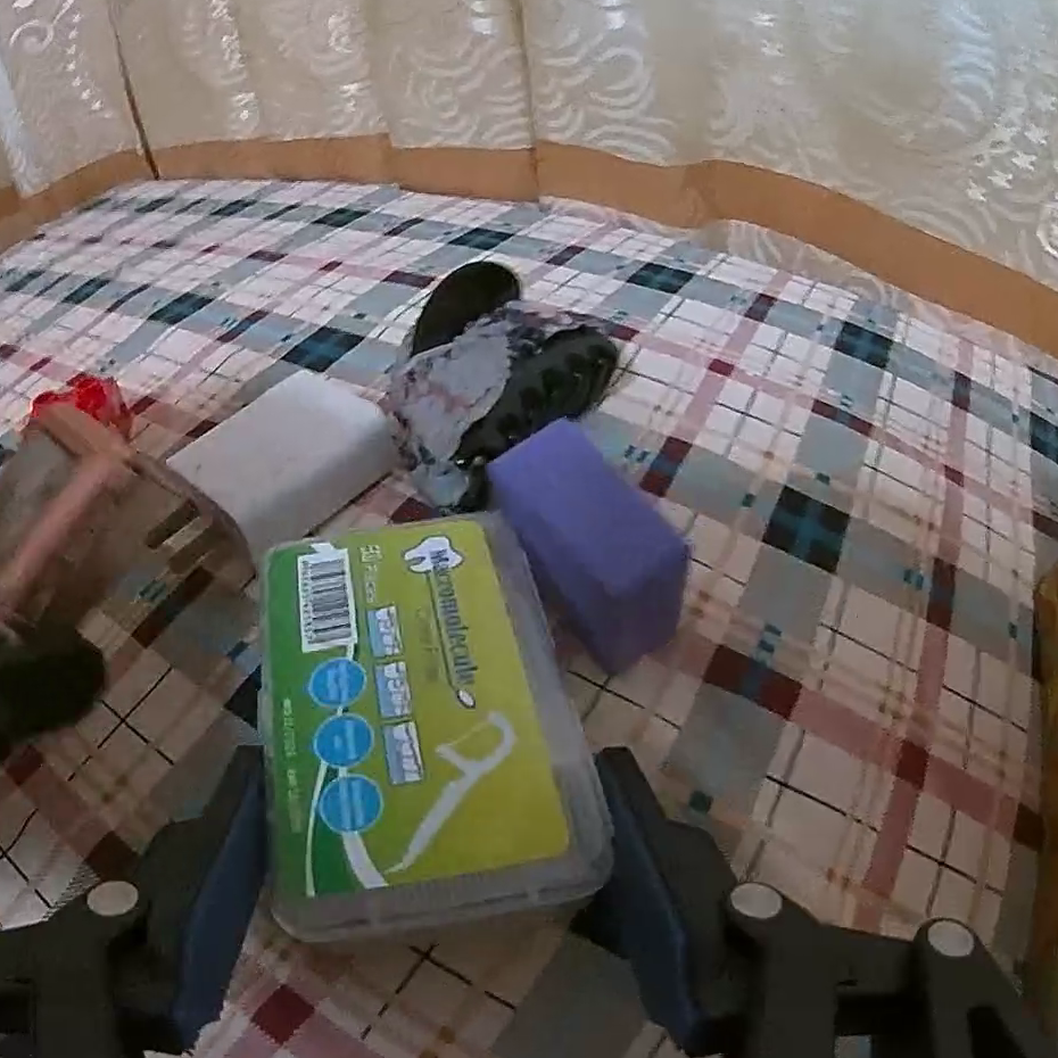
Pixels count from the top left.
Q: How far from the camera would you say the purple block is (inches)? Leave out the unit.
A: 5
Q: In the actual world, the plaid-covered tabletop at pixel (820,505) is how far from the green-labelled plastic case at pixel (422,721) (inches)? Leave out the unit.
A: 5
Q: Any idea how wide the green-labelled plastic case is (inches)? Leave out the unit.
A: 2
